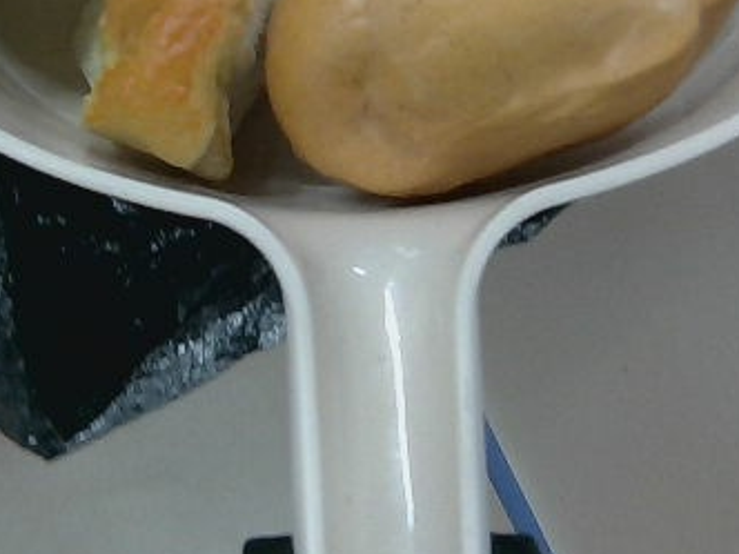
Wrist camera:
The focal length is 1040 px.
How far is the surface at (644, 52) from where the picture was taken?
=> Looks like 183 mm.
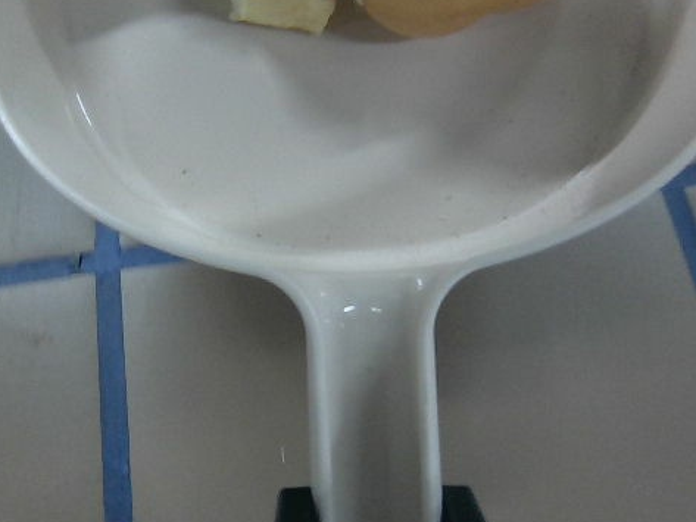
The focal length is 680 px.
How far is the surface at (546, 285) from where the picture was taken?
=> Looks like 291 mm.
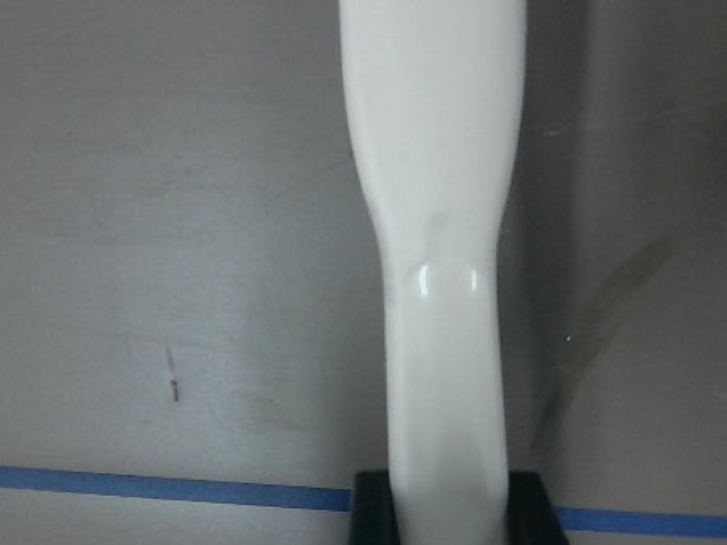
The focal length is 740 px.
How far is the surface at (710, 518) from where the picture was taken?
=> Looks like 317 mm.
